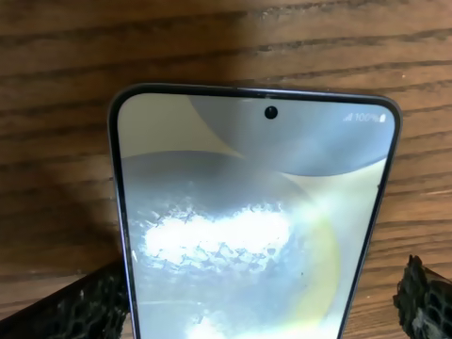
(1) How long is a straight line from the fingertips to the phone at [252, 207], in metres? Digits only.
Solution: 0.024
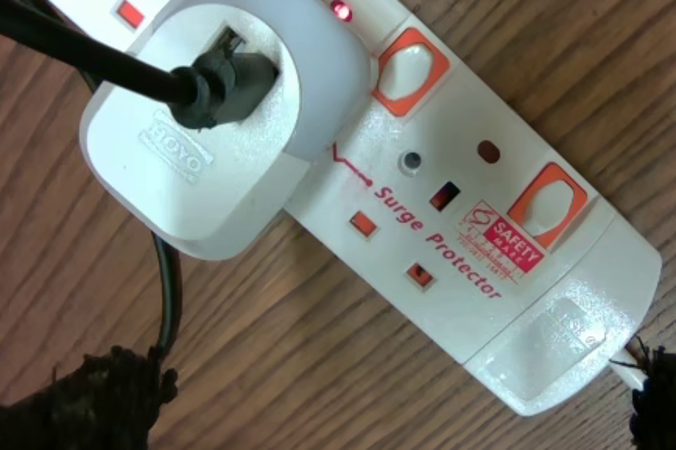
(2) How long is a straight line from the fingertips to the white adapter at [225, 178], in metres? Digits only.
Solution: 0.057
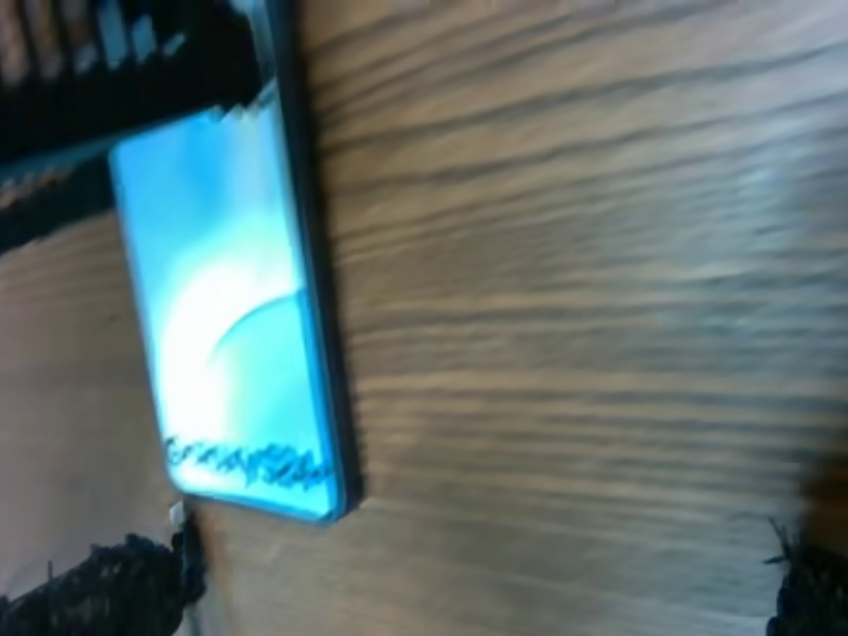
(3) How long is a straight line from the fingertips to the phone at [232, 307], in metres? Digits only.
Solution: 0.100
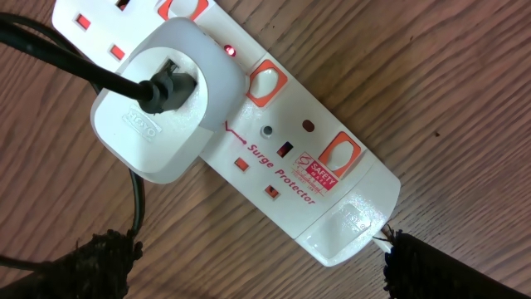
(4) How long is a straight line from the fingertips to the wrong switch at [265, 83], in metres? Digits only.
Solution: 0.077
